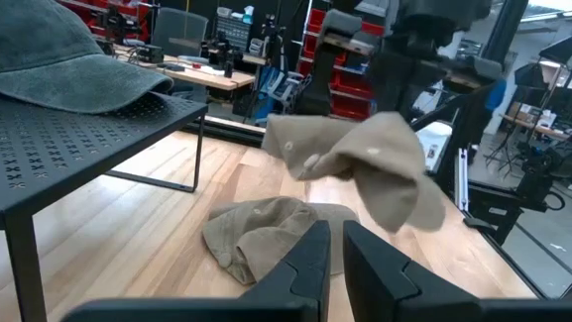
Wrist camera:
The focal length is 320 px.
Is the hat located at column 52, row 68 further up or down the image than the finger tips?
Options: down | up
up
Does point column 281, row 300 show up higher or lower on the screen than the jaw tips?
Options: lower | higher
lower
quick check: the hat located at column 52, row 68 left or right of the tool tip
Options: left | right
left
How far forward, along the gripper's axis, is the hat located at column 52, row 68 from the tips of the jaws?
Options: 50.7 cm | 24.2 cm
24.2 cm
